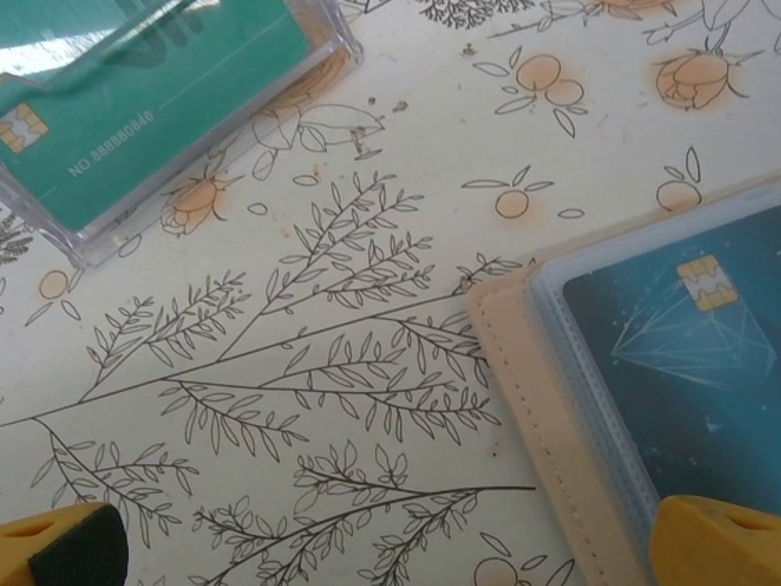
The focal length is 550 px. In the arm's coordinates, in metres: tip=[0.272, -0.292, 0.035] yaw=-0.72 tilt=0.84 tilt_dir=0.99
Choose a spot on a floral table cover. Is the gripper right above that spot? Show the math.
Floral table cover: at (326, 338)
Going straight down, the gripper lands at: (407, 530)
Gap right in the image ≈ -0.019 m
Gap up in the image ≈ 0.046 m
Image right, in the arm's axes = (cos(yaw), sin(yaw)) = (cos(-0.72), sin(-0.72)) = (0.752, -0.659)
Image up, in the arm's axes = (-sin(yaw), cos(yaw)) = (0.659, 0.752)
Move = gap right × image right + gap up × image up = -0.019 × (0.752, -0.659) + 0.046 × (0.659, 0.752) = (0.016, 0.047) m
Target = tip + move = (0.272, -0.292) + (0.016, 0.047) = (0.288, -0.245) m
Length of the move = √(0.016² + 0.047²) = 0.050 m
Lined up (within 0.02 m)? 0.050 ≥ 0.02, so no
